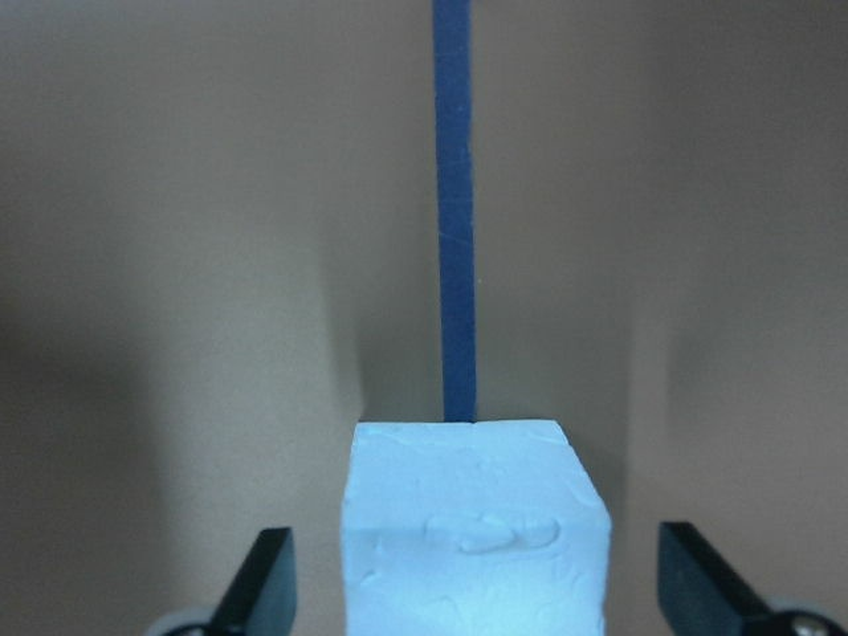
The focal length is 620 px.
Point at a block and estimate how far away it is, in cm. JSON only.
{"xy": [475, 524], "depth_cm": 12.8}
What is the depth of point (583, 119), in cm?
16.7
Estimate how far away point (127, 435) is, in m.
0.18
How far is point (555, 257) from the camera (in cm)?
17.5
